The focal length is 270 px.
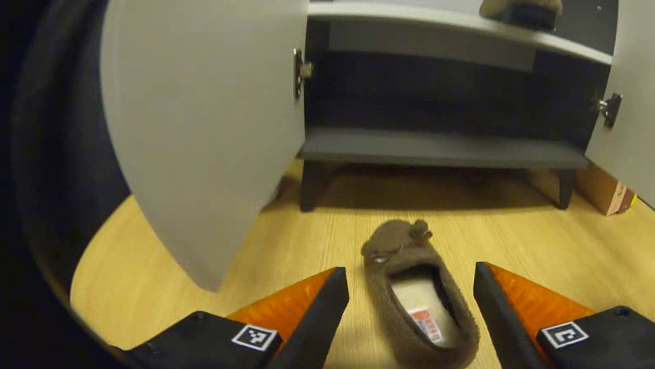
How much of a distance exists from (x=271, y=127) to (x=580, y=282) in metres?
0.459

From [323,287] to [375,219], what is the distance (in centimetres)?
28.0

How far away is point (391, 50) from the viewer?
479mm

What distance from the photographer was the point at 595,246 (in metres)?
0.262

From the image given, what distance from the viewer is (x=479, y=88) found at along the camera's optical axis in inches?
19.22

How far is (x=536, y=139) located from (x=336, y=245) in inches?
15.31

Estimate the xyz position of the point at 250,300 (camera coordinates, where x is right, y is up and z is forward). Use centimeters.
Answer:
(-10.7, -16.5, 30.4)

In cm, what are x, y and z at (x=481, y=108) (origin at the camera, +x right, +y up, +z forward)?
(33.4, 18.9, 49.1)

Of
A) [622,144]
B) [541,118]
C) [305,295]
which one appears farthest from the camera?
[541,118]

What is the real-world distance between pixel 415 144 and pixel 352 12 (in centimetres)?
22.6

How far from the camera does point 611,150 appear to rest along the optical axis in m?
0.219

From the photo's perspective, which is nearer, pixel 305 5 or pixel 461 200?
pixel 305 5

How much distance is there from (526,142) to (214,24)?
0.457 m

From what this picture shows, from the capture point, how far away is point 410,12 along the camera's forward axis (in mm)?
242

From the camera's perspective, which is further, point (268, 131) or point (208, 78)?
point (268, 131)

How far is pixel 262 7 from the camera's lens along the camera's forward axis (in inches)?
6.81

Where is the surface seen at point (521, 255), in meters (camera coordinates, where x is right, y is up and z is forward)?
(0.265, -0.130, 0.297)

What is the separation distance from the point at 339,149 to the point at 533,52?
1.704ft

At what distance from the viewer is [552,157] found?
294 mm

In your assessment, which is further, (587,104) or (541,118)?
(541,118)

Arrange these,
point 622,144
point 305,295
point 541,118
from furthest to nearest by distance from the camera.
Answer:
point 541,118
point 622,144
point 305,295

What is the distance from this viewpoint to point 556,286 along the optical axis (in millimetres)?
235

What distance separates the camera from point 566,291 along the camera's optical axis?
223 millimetres
